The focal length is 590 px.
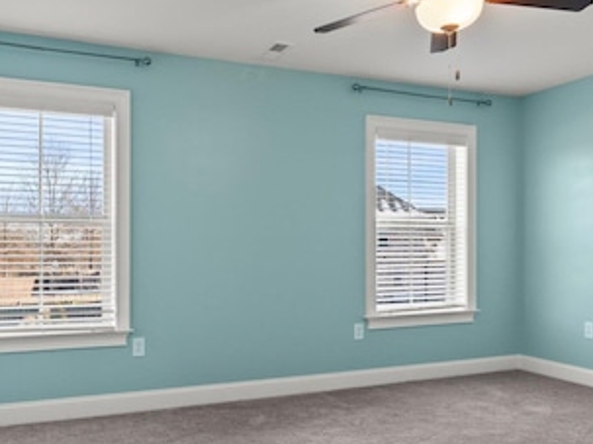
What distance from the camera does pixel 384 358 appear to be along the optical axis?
16.3 ft

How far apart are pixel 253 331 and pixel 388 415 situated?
3.89 feet

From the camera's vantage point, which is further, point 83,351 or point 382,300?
point 382,300

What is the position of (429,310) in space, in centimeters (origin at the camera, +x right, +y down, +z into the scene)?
(115, 78, 517)

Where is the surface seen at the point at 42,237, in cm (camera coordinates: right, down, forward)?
(-170, 11, 391)

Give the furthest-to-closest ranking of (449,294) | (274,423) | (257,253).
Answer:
(449,294), (257,253), (274,423)

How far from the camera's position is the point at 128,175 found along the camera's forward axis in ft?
13.5

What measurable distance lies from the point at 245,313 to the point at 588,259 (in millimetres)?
2906

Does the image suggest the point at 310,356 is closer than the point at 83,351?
No

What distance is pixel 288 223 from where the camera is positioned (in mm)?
4673

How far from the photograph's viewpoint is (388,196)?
16.9ft

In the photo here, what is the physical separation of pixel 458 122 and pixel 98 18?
10.6 feet

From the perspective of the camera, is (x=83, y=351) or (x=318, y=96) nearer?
(x=83, y=351)

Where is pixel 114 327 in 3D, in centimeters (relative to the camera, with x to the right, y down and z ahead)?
(-126, 74, 402)

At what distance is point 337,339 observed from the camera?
15.7 ft

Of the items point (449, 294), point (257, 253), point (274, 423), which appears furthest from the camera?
point (449, 294)

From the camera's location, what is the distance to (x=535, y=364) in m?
5.45

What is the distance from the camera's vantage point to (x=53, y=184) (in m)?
3.96

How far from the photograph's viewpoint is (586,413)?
4.07 m

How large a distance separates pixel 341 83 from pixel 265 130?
2.68 ft

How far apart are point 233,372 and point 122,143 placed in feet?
6.07

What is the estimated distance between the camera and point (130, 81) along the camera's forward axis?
421 centimetres

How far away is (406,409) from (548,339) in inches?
76.3
